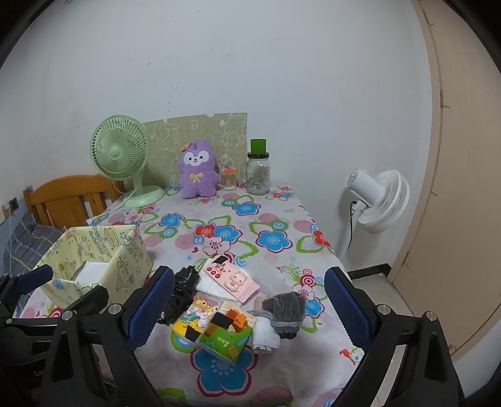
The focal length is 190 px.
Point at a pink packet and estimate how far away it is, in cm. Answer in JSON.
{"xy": [227, 274], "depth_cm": 29.6}
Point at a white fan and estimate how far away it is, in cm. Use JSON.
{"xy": [383, 195], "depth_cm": 62.9}
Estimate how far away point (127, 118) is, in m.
0.443
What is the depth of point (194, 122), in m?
0.665
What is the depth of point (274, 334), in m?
0.218
